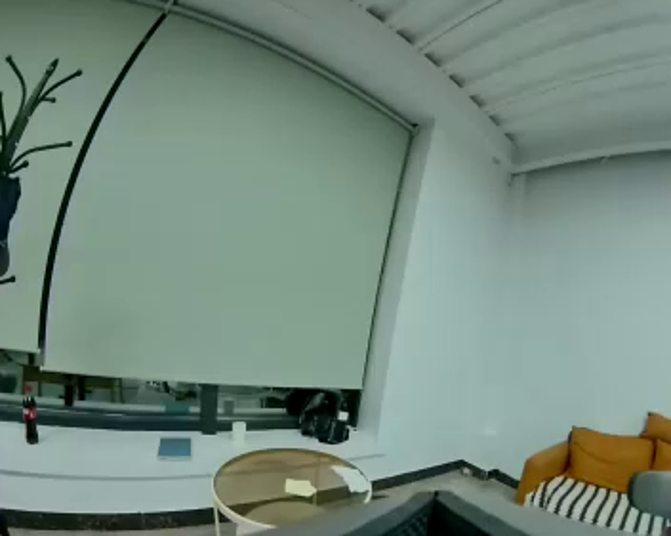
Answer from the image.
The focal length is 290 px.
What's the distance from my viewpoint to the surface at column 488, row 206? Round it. The camera is separated from the surface at column 488, row 206 by 219cm.
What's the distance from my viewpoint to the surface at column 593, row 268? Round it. The camera is separated from the surface at column 593, row 268 by 153cm.
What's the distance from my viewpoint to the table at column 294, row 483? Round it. The camera is separated from the table at column 294, row 483 by 90cm.
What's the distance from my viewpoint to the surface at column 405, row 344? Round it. The camera is separated from the surface at column 405, row 344 by 171cm.
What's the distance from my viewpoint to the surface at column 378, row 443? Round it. The camera is separated from the surface at column 378, row 443 by 156cm.
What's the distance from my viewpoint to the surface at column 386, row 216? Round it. The camera is separated from the surface at column 386, row 216 by 197cm.
